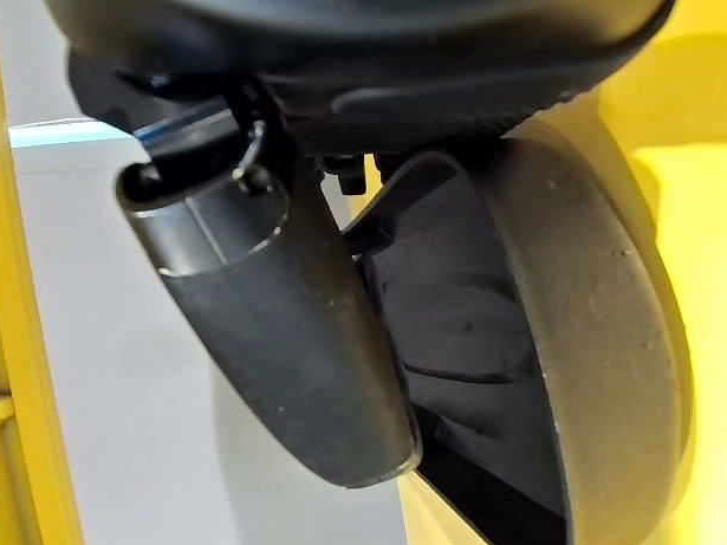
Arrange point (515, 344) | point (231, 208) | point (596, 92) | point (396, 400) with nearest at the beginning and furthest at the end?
point (231, 208) → point (396, 400) → point (596, 92) → point (515, 344)

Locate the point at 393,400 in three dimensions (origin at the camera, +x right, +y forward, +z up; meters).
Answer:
(0.005, 0.063, -0.023)

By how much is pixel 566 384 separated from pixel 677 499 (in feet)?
0.208

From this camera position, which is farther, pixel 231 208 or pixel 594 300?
pixel 594 300

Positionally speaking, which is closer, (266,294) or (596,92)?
(266,294)

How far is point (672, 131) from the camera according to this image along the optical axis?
0.080m

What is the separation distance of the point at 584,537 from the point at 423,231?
0.383ft

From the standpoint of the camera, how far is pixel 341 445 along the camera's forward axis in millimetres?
62

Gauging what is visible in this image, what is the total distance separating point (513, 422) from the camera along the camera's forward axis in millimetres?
136

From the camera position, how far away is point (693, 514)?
0.291ft

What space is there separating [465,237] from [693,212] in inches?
2.76

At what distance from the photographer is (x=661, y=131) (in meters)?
0.082

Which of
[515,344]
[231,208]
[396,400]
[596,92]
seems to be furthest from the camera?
[515,344]

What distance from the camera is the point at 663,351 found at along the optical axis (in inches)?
2.98

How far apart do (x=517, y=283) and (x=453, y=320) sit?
9.0cm

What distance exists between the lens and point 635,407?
7.2 centimetres

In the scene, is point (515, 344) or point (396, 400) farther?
point (515, 344)

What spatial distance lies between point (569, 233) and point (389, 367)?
0.166ft

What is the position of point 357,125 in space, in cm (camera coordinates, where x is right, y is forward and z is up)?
(-0.1, 5.9, 2.4)

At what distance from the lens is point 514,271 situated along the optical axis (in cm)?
7.2

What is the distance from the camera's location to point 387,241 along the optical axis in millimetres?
181

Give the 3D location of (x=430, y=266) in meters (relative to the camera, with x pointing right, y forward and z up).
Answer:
(0.031, 0.163, 0.003)

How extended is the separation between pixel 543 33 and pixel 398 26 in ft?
0.055
